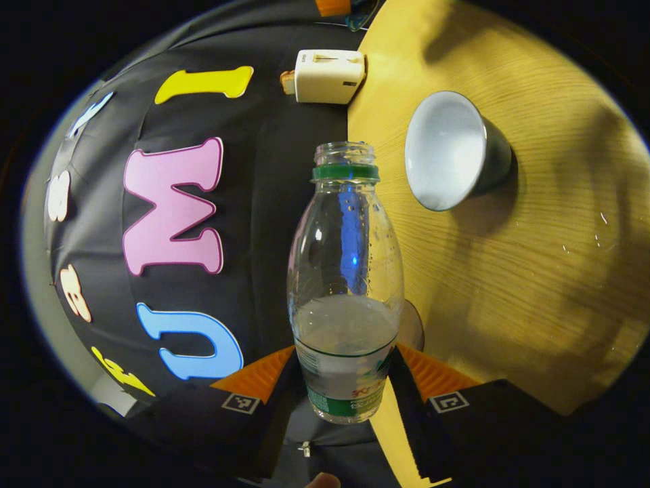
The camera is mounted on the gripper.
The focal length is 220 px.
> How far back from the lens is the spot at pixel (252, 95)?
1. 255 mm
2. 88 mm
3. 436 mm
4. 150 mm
3
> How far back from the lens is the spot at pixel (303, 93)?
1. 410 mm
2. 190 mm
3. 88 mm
1
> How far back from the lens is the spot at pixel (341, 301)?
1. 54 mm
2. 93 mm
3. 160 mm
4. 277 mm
2
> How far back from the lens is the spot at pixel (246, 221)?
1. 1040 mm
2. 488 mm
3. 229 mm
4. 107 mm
2
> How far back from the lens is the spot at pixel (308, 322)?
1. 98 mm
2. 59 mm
1
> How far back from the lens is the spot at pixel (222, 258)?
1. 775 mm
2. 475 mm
2
